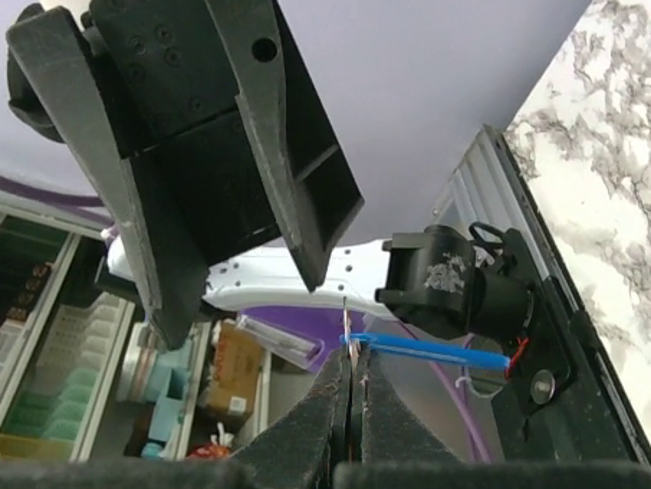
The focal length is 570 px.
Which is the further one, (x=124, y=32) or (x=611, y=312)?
(x=611, y=312)

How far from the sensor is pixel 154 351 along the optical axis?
7.709 feet

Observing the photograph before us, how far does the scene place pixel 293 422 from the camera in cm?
9.4

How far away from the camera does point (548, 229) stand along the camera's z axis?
0.541m

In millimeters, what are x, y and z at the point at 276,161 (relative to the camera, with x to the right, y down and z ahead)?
(-14, -23, 165)

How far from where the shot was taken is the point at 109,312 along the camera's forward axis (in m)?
2.600

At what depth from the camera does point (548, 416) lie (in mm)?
460

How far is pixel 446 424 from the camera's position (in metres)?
0.609

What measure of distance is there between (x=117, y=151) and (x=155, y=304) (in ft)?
0.177

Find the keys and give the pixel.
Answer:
(348, 327)

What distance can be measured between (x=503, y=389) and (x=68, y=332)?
2.387 meters

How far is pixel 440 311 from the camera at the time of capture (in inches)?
18.23

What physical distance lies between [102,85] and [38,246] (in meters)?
2.824

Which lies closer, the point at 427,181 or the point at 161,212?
the point at 161,212

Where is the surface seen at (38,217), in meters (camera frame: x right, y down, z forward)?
(-1.238, -0.110, 2.574)

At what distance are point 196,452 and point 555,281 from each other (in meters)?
1.918

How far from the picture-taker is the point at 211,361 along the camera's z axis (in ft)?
8.131

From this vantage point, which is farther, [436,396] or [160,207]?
[436,396]
